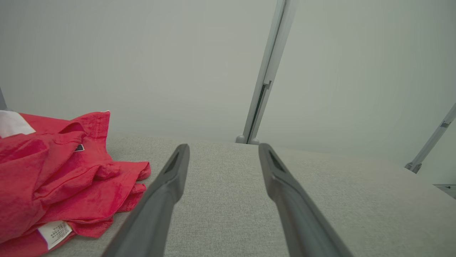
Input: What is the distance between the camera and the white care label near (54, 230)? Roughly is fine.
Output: 0.18 metres
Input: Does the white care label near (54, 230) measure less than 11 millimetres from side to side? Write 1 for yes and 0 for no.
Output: 0
